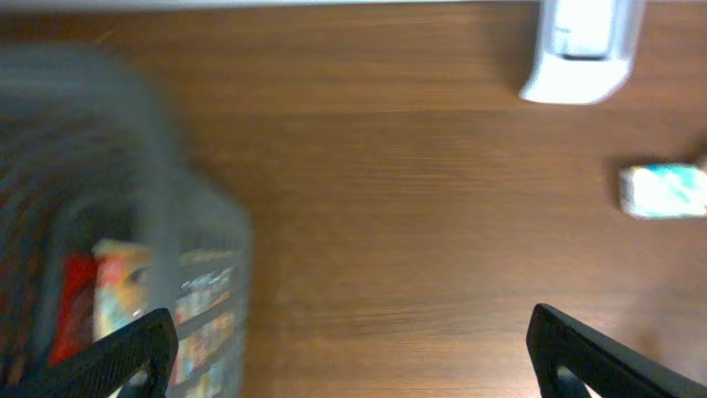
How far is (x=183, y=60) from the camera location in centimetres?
46.9

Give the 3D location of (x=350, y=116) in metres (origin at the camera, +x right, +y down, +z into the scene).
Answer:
(-0.006, -0.106, 0.457)

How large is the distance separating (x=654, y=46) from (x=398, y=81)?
33.8 cm

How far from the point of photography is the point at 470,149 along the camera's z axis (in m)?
0.450

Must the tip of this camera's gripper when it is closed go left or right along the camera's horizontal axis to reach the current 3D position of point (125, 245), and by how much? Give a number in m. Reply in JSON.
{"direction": "left", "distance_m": 0.227}

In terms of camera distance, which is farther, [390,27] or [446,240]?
[390,27]

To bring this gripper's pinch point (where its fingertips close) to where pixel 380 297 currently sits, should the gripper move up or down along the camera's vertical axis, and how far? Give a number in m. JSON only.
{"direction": "down", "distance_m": 0.083}

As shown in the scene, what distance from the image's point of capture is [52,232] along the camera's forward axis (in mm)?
409

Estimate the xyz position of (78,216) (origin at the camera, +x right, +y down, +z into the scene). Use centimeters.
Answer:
(-32.5, 1.9, 41.8)

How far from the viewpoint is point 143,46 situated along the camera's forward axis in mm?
471

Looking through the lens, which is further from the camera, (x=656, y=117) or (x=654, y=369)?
(x=656, y=117)

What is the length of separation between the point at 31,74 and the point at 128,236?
289mm

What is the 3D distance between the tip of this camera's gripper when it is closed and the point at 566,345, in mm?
51

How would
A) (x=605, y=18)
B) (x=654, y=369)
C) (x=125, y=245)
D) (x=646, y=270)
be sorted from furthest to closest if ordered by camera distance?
(x=646, y=270), (x=605, y=18), (x=125, y=245), (x=654, y=369)

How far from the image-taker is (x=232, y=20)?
18.69 inches

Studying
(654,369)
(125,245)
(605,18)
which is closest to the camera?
(654,369)

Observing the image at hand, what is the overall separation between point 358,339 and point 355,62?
13.64 inches

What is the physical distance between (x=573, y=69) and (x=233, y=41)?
1.363 ft

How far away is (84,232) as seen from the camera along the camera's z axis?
1.365 feet

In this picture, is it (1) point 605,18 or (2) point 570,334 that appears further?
(1) point 605,18

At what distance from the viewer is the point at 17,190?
0.355 meters

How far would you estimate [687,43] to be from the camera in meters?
0.463

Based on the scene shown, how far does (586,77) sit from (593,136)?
3.41 inches

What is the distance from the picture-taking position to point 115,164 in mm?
345

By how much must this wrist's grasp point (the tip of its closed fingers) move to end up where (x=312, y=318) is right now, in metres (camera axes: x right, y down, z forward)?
(-0.050, 0.108, 0.332)

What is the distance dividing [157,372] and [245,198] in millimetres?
372

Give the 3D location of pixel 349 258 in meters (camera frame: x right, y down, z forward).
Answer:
(-0.007, 0.070, 0.435)
